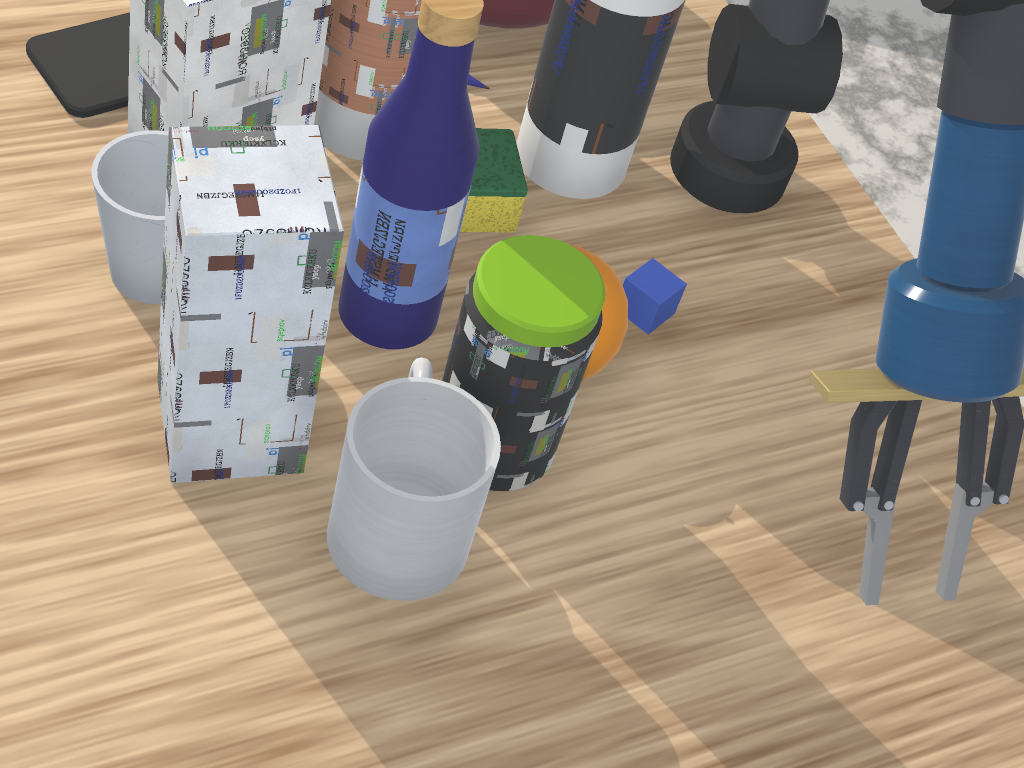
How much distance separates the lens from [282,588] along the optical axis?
828 mm

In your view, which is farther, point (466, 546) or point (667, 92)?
point (667, 92)

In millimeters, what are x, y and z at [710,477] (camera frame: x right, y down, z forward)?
(114, 54, 930)

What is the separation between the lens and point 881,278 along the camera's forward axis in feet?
3.50

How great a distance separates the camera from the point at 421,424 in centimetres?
84.1

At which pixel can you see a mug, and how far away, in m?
(415,457), 0.863 m

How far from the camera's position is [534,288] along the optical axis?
2.636 feet

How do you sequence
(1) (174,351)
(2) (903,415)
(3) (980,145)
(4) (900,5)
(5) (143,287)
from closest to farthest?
(3) (980,145)
(2) (903,415)
(1) (174,351)
(5) (143,287)
(4) (900,5)

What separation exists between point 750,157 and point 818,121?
3.688 feet

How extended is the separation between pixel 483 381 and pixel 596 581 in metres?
0.13

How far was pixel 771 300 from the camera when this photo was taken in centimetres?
103.2

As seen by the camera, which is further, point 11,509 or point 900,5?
point 900,5

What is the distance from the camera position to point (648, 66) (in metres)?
0.98

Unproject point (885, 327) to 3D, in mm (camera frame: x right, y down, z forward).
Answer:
(170, -26, 733)

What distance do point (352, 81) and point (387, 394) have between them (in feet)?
0.86

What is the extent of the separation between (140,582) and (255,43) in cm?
31.8

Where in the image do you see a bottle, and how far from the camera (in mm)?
[414, 186], 843 mm

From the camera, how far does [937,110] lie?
7.220 feet

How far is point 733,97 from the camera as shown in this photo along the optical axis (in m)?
1.01
